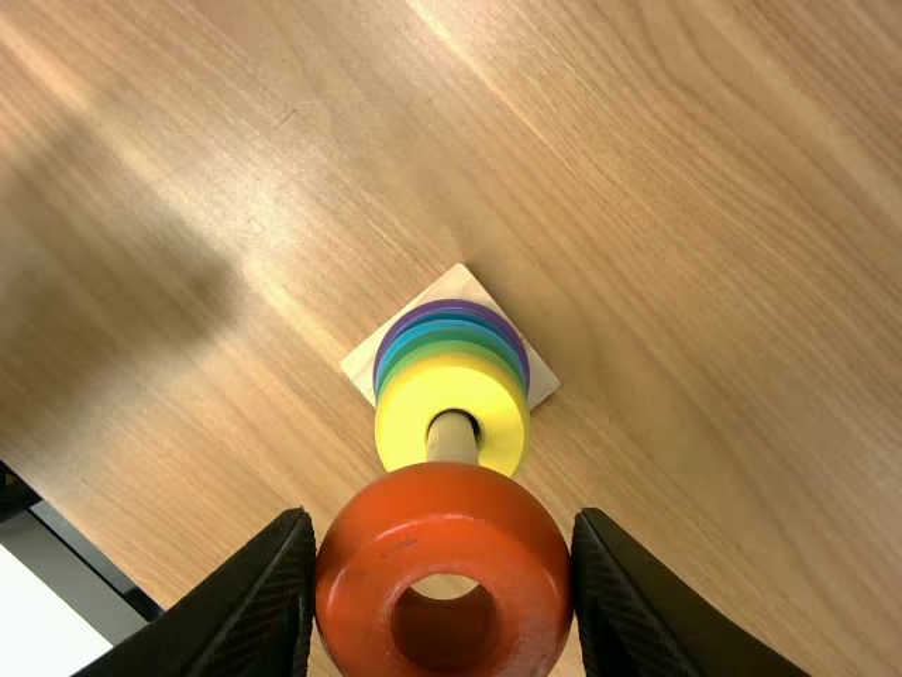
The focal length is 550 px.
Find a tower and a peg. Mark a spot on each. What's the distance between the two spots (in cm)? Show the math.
Tower: pixel (451, 344), depth ≈ 18.6 cm
Peg: pixel (451, 439), depth ≈ 14.8 cm
Gap in the image plane ≈ 2.5 cm
Depth gap = 18.6 - 14.8 = 3.8 cm
Distance = sqrt(gap in the image plane^2 + depth gap^2) = sqrt(2.5^2 + 3.8^2) = 4.5 cm
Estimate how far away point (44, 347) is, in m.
0.303
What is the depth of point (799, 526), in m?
0.316
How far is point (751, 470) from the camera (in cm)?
31.2
